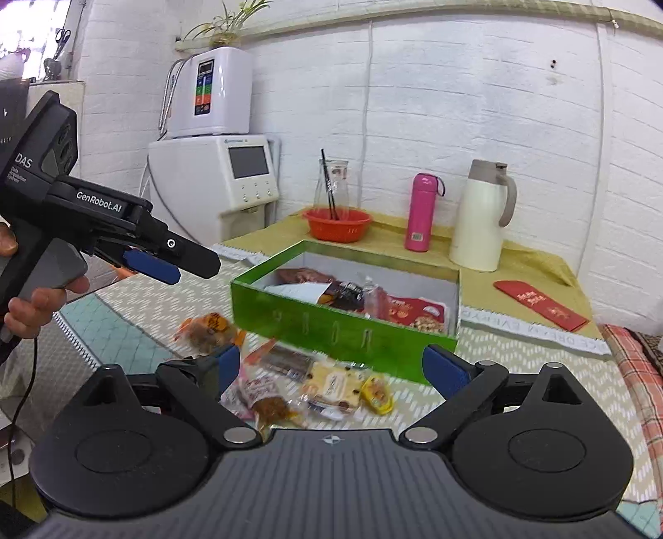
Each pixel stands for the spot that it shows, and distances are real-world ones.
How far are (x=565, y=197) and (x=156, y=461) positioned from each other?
0.879 meters

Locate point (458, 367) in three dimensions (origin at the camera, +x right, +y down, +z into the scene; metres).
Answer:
(0.045, 0.035, 0.101)

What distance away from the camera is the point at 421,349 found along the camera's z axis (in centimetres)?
30.2

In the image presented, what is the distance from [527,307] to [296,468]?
58.8 cm

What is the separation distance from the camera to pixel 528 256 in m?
0.684

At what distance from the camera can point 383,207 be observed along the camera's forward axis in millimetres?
863

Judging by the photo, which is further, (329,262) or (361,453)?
(329,262)

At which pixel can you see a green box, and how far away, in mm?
[332,328], 335 mm

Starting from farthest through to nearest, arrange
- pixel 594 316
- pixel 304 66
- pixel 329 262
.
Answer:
pixel 304 66, pixel 594 316, pixel 329 262

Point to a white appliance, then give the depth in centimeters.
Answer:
[220,183], 80.1 centimeters

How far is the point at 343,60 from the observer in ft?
2.519

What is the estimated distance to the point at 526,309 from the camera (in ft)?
1.619

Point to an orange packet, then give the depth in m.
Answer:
(207,328), 0.326 m

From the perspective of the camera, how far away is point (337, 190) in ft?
2.574

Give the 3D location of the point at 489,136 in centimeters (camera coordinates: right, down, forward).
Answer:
(40.1, -34.2, 66.6)

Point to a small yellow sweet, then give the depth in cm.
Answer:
[377, 394], 28.3 cm

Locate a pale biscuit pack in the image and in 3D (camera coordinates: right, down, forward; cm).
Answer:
(334,384), at (0.1, 11.2, 29.0)

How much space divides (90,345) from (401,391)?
1.310 ft

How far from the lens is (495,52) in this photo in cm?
57.4

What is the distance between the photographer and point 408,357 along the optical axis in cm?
31.1

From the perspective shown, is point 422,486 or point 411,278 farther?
point 411,278

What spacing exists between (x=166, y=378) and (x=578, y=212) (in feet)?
2.905
